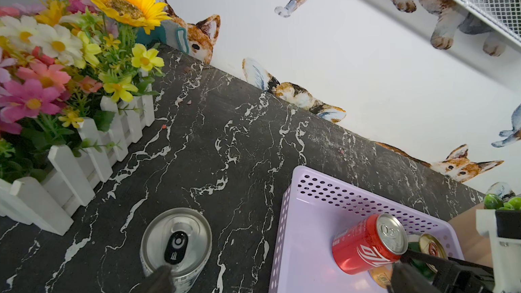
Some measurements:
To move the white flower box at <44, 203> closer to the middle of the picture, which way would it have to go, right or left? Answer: right
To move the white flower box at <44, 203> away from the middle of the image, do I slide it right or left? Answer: left
